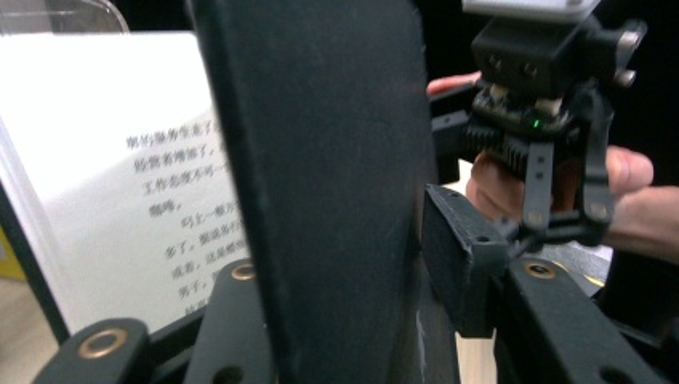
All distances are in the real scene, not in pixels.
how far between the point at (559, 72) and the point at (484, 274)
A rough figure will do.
Somewhere around 15 cm.
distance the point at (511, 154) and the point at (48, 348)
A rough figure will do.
Close to 28 cm.
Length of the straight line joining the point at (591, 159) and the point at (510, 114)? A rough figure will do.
~5 cm
